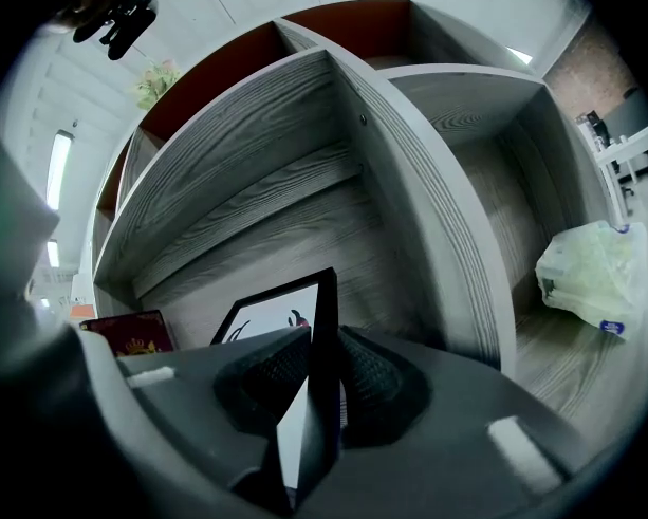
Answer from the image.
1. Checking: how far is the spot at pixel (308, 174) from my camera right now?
Estimated at 18.2 centimetres.
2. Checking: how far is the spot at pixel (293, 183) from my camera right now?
Estimated at 18.5 centimetres.
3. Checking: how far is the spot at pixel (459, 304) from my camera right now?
Estimated at 7.4 centimetres.
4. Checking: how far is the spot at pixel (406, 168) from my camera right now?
Estimated at 7.5 centimetres.
